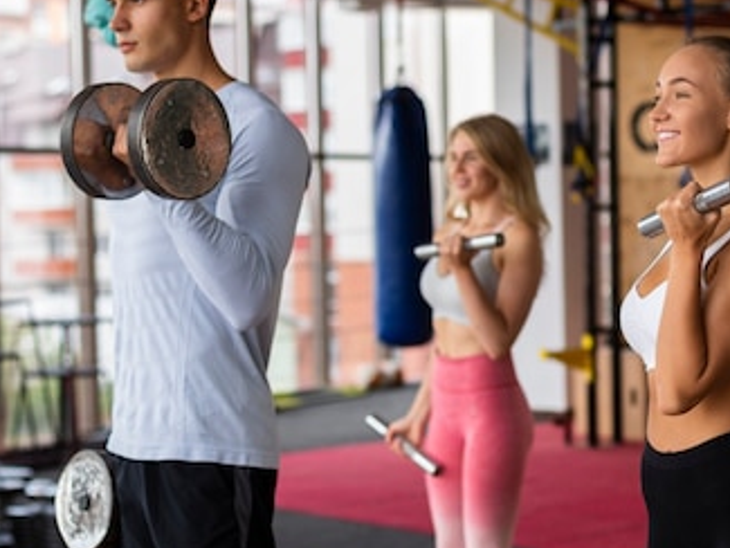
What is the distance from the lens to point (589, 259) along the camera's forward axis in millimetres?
8923

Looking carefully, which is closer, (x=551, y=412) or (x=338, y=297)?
(x=551, y=412)

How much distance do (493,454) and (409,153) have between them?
2.30 meters

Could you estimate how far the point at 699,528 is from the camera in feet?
7.45

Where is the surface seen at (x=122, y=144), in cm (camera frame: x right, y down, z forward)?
(-33, -18, 243)

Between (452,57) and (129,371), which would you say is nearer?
(129,371)

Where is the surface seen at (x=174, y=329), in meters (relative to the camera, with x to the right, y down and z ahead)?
(-0.26, 0.08, 2.42)

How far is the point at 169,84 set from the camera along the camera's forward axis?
2293 millimetres

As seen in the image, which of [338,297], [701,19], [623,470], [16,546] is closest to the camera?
[16,546]

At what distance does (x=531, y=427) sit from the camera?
384 cm

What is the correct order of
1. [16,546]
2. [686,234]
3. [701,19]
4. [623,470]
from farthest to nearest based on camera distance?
[701,19] > [623,470] > [16,546] > [686,234]

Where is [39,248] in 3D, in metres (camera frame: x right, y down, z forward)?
(-1.88, -0.15, 10.19)

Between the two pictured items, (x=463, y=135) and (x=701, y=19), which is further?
(x=701, y=19)

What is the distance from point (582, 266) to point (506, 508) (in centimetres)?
672

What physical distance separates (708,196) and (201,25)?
0.76 m

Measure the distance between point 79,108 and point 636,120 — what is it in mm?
8027

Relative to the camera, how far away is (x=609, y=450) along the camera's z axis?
28.4ft

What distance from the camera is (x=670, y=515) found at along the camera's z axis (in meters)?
2.31

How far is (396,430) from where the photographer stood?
3.95 metres

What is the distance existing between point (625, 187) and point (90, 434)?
136 inches

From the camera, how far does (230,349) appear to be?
242 centimetres

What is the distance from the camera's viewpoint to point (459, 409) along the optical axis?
3.79 metres

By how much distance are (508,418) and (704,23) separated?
6502mm
